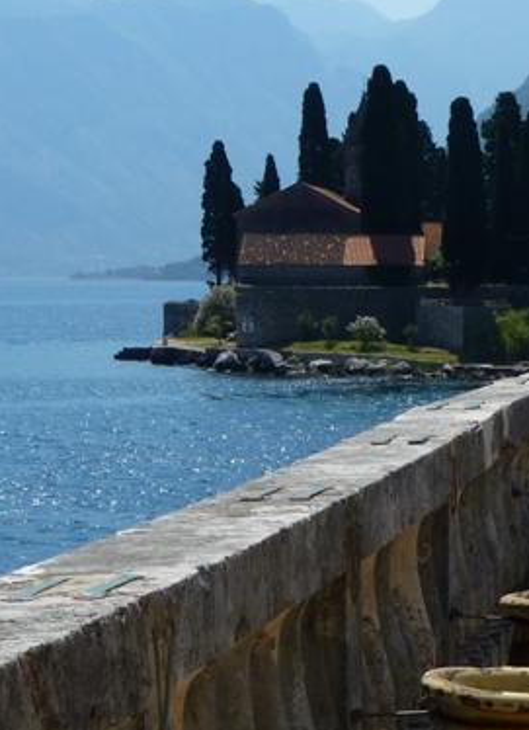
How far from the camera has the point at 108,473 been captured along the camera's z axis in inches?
2478

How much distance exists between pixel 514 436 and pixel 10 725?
4.63m

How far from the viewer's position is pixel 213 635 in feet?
11.6

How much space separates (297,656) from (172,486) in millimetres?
54921

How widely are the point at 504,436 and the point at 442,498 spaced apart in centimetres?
131

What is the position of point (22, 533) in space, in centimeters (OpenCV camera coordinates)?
(-545, 381, 5008)

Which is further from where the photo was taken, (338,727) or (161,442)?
(161,442)

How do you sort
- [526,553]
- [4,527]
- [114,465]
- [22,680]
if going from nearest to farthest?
[22,680] < [526,553] < [4,527] < [114,465]

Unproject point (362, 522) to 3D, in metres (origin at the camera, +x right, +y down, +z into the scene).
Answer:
(0.20, 0.33, 4.60)

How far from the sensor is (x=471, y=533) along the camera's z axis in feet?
20.9

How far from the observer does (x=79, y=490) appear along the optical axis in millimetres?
58621

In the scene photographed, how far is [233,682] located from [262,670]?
0.22 m

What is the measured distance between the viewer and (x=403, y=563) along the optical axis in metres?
5.38

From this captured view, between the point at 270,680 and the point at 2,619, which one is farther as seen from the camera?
the point at 270,680

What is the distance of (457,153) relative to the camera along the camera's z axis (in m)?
77.4

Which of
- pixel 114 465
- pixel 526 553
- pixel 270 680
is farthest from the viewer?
pixel 114 465

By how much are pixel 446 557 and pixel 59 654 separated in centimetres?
310

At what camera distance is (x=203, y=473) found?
6241 cm

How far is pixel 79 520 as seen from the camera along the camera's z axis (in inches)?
2057

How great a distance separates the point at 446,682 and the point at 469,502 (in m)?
2.27

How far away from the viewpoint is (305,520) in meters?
4.11

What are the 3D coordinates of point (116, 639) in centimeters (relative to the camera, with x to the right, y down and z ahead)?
(-20, 38, 306)

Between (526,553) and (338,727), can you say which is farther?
(526,553)
